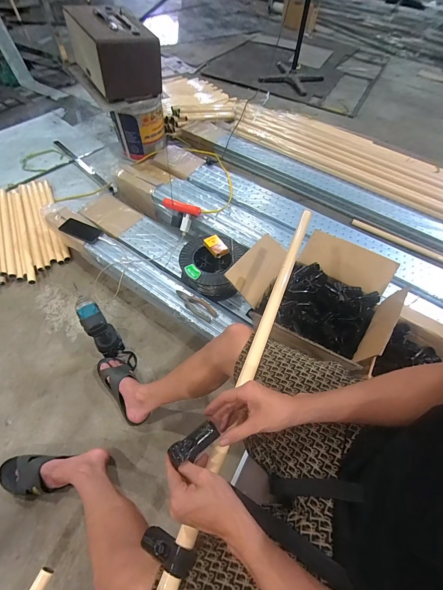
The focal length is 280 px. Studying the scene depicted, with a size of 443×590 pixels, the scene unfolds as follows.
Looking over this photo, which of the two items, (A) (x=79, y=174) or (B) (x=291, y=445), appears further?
(A) (x=79, y=174)

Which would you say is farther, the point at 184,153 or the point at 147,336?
the point at 184,153

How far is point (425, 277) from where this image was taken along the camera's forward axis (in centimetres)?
114.6

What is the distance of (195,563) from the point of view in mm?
380

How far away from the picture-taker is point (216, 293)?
1.037 metres

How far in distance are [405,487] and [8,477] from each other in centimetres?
93.6

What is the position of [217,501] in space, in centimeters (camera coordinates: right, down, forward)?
(-0.5, 27.8, 36.0)

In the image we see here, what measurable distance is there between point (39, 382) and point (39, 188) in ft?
3.248

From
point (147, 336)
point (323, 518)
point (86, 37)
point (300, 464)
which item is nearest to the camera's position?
point (323, 518)

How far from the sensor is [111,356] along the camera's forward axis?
3.155 ft

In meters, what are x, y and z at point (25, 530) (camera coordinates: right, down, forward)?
(-0.510, 0.615, 0.710)

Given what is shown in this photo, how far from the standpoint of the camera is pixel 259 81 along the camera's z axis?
220.7 cm

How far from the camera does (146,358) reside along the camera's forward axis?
1009mm

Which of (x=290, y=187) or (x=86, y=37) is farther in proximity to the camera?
(x=290, y=187)

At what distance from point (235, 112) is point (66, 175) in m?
1.023

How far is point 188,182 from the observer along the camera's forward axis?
1.437m

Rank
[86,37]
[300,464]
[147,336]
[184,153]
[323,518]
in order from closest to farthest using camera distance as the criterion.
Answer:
[323,518], [300,464], [147,336], [86,37], [184,153]

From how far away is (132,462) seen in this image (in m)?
0.808

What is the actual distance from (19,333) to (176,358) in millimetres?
585

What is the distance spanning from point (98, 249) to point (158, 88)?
84.5cm

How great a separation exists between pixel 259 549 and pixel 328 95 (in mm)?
2715

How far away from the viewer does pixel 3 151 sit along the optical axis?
5.157ft

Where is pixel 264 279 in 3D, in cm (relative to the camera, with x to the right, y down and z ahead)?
(14.2, -4.7, 92.0)
